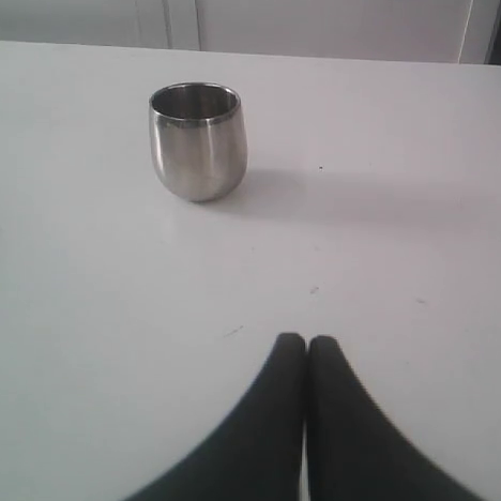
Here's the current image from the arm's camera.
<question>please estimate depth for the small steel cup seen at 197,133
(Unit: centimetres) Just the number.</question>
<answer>38.4</answer>
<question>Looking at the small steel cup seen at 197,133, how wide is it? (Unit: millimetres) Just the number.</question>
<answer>73</answer>
